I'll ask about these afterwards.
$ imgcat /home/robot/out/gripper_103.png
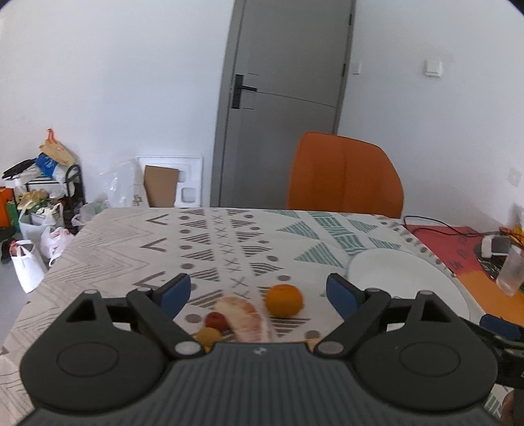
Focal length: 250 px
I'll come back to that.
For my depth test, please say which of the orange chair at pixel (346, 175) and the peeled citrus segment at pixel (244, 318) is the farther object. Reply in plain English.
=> Looks like the orange chair.
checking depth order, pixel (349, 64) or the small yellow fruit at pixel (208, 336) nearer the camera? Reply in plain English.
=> The small yellow fruit at pixel (208, 336) is nearer.
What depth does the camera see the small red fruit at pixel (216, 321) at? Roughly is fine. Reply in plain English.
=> Looks like 226 mm.
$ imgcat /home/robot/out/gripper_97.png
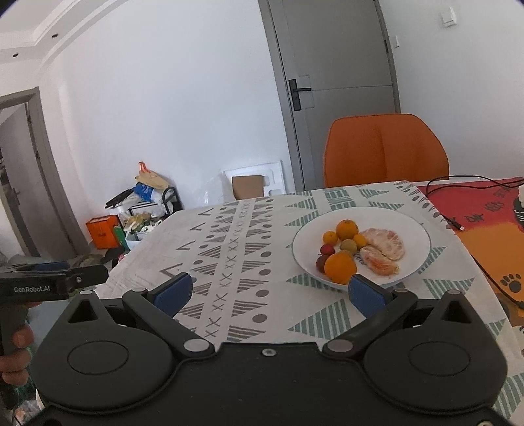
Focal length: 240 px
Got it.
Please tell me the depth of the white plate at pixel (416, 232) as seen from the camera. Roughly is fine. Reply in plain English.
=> Looks like 324 mm.
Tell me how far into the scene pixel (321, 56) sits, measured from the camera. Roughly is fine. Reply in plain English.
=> It's 1420 mm away.
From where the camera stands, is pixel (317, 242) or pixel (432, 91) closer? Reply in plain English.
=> Pixel (317, 242) is in front.
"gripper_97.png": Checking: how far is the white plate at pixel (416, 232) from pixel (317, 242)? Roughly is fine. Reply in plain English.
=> The distance is about 160 mm.
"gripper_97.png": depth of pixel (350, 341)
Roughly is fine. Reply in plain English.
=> Close to 58 mm.
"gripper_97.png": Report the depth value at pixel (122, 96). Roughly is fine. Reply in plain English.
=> It's 1666 mm away.
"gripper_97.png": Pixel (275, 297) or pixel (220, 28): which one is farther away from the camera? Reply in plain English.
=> Pixel (220, 28) is the more distant one.
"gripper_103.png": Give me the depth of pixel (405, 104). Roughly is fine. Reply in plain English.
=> It's 1003 mm away.
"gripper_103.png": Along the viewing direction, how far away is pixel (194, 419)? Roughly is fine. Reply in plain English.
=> It's roughly 35 mm from the lens.
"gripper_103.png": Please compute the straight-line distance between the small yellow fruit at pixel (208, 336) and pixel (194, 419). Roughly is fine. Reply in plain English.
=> Straight line: 185 mm.
